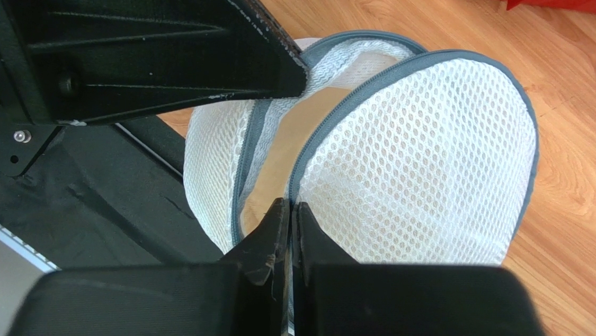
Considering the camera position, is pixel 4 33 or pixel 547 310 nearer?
pixel 4 33

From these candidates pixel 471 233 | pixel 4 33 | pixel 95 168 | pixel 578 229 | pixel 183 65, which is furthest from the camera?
pixel 578 229

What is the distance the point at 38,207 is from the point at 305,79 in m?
0.26

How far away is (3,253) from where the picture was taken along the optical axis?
0.27 m

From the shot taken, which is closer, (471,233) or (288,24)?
(471,233)

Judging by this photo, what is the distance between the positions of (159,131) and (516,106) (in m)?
0.24

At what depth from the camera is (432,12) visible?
0.899 ft

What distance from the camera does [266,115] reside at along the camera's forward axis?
5.10 inches

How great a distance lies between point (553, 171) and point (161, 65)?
0.32 m

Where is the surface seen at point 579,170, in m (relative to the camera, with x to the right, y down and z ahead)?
(0.237, 0.002, 0.287)

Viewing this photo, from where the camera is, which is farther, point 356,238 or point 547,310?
point 547,310

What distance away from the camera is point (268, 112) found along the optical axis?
0.13 meters

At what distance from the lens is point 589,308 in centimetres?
29.6

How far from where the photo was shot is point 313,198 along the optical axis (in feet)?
0.47

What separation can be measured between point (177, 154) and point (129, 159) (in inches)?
1.51

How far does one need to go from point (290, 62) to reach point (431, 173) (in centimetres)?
8.3

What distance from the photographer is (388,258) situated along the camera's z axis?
15.6 cm

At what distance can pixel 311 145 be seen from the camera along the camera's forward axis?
136 mm

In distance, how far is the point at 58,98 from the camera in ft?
0.30

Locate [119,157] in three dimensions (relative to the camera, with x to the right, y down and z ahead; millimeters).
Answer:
(-143, -8, 270)

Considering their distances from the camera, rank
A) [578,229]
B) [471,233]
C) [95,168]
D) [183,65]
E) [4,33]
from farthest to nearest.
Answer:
[578,229]
[95,168]
[471,233]
[183,65]
[4,33]

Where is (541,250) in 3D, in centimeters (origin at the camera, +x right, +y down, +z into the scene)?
(20.8, 7.0, 29.1)
